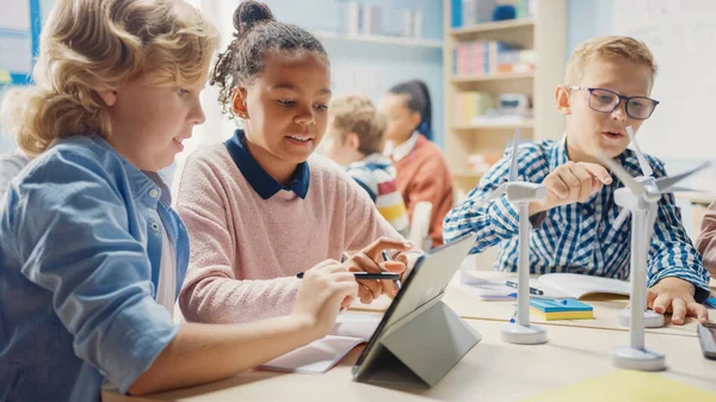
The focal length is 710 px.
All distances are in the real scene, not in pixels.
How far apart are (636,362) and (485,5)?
476 cm

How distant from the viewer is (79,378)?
37.5 inches

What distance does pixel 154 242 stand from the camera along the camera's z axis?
1061 mm

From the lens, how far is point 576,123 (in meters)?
1.74

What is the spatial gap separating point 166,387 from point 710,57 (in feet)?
13.0

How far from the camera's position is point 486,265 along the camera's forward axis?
85.6 inches

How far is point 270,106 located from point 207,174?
0.59 ft

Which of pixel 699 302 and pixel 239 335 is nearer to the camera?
pixel 239 335

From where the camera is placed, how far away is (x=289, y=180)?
1.46 m

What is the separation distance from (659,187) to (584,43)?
35.3 inches

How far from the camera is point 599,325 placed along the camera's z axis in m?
1.24

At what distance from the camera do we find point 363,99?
367cm

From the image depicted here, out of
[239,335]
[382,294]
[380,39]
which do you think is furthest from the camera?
[380,39]

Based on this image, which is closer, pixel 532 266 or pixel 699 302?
pixel 699 302

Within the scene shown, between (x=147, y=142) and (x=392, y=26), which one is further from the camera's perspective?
(x=392, y=26)

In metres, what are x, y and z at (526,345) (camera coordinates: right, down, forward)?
(0.26, 0.23, 1.11)

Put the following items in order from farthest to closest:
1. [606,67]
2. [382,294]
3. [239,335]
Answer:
[606,67]
[382,294]
[239,335]

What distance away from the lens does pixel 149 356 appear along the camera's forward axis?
0.83 meters

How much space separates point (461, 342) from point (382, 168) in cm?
240

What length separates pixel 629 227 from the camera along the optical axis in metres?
1.74

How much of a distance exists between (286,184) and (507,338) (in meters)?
0.57

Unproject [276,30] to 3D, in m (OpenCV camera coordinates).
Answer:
(-0.16, -0.34, 1.41)

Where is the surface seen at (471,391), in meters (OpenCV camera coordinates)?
(0.14, 0.24, 0.89)
